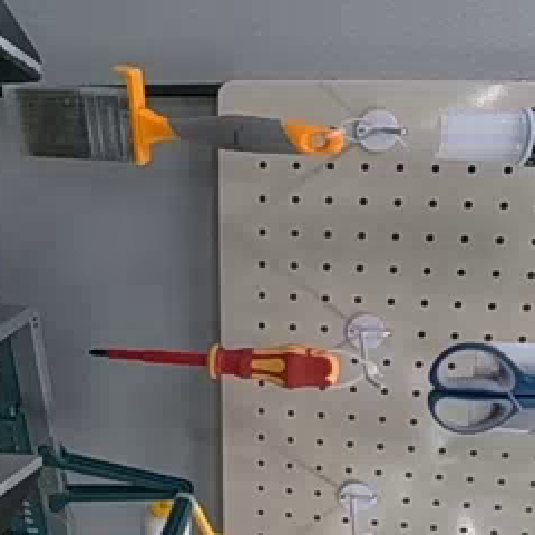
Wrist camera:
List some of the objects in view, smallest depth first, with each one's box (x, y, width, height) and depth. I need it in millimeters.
red screwdriver: [91, 343, 250, 47]; 358 mm
white hook: [339, 109, 69, 43]; 390 mm

